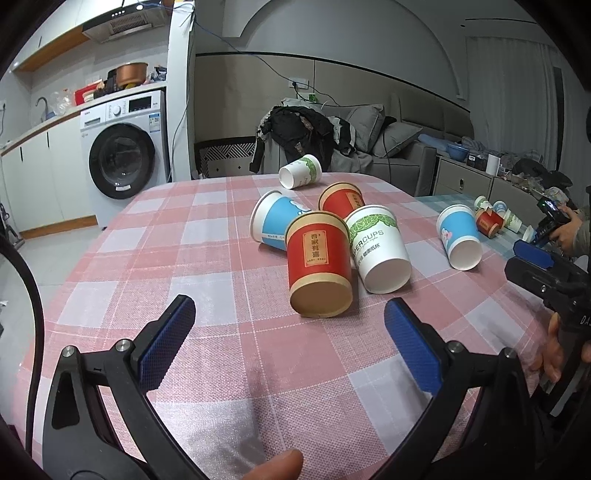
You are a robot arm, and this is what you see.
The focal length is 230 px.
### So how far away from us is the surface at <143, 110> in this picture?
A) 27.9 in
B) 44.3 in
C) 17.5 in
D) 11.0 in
B

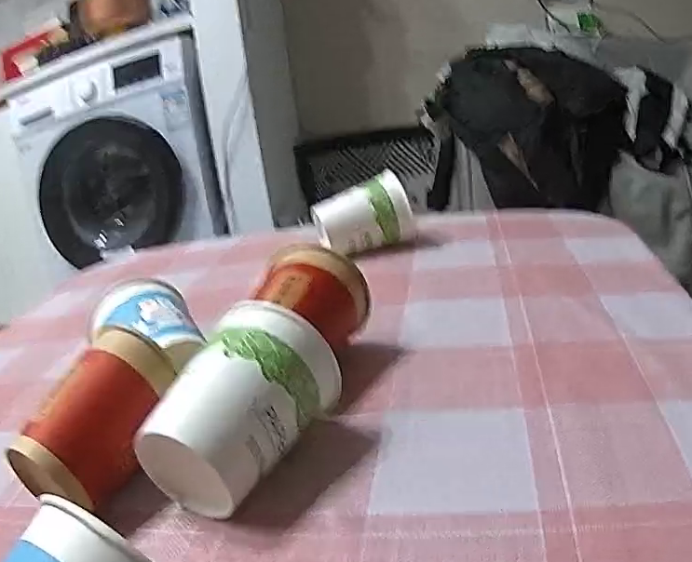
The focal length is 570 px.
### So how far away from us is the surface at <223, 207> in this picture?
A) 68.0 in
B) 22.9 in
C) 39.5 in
A

